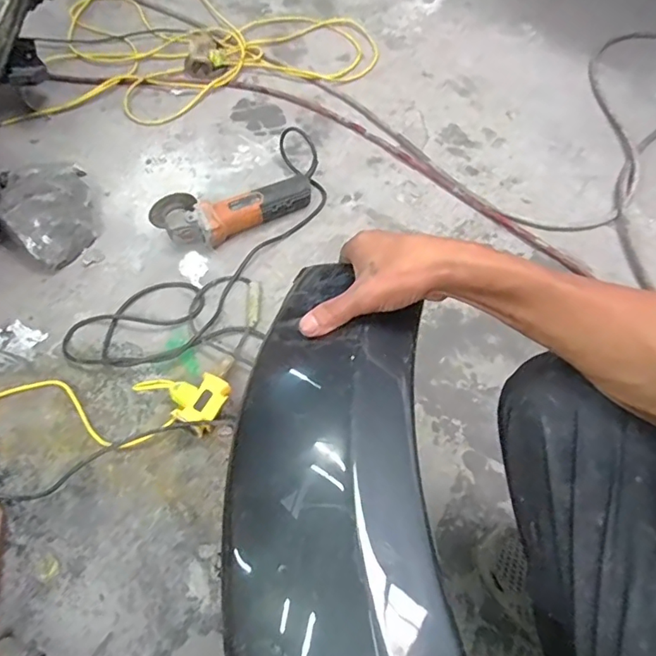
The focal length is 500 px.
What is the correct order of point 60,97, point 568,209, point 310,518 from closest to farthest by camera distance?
1. point 310,518
2. point 568,209
3. point 60,97

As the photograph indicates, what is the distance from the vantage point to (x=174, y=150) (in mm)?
1052

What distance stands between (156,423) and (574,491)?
22.95 inches

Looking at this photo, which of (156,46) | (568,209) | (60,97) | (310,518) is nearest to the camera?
(310,518)

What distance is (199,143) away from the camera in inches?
42.09

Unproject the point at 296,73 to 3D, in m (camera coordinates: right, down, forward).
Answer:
(-0.076, -0.603, 1.179)

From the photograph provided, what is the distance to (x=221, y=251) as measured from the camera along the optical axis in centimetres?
92.7

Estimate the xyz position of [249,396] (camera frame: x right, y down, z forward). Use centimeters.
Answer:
(-6.4, 5.5, 40.4)

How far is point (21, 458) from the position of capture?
2.399ft

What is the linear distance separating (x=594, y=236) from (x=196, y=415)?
776mm

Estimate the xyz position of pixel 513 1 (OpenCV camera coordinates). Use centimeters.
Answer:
(49.0, -86.5, 133.3)

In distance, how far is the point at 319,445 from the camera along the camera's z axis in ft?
1.15

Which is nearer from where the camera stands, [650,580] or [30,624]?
[650,580]

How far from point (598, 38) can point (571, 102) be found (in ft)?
0.86

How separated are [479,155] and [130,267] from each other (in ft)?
2.45

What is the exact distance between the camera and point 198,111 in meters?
1.11

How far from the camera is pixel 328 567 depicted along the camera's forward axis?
304mm

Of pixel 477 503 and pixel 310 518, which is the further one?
pixel 477 503

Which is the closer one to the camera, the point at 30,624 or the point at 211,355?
the point at 30,624

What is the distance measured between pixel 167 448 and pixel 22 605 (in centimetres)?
25.8

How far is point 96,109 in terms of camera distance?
42.35 inches

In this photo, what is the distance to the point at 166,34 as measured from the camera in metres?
1.24

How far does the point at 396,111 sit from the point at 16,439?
3.271 feet
